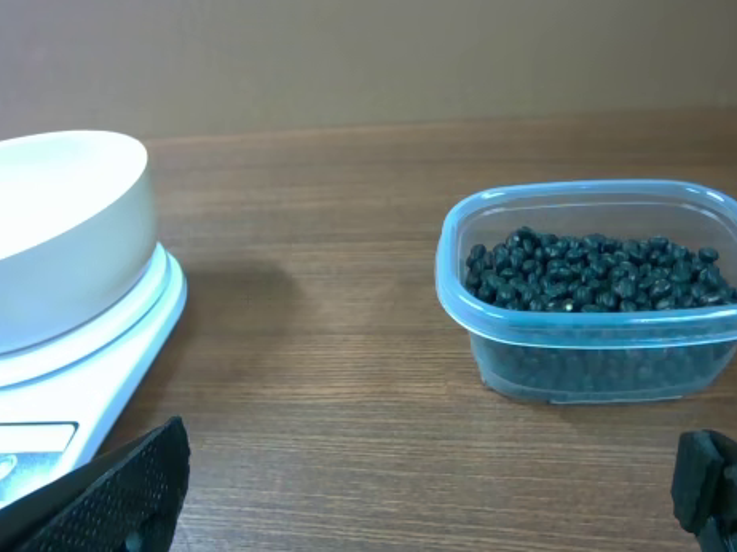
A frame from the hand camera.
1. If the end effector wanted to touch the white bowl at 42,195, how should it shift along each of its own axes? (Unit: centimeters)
27 to the left; 3 down; 26 forward
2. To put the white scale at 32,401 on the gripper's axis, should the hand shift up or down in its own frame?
down
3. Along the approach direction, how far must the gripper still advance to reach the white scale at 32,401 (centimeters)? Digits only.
14
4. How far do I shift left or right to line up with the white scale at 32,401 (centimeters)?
21 to the left
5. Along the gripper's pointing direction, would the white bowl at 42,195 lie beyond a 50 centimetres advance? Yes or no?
no
